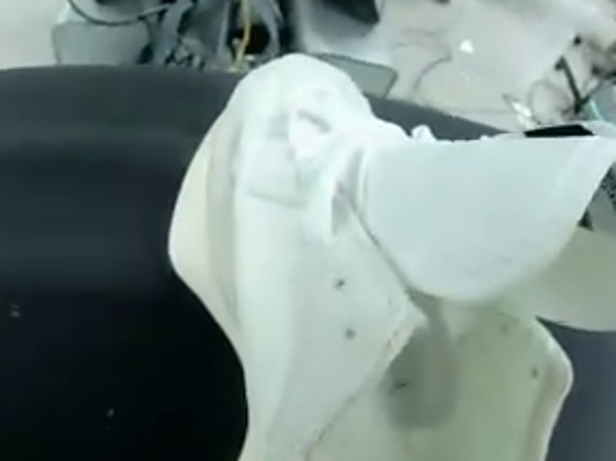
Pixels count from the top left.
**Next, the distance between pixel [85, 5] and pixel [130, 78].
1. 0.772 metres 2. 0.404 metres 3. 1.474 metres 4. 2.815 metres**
1.

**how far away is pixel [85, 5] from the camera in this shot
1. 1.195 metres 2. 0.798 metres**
2.

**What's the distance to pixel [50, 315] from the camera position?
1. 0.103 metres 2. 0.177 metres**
2.

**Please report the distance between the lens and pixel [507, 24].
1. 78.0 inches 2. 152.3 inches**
1.

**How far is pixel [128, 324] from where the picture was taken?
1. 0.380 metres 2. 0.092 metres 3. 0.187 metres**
3.

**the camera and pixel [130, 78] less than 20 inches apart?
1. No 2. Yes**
2.

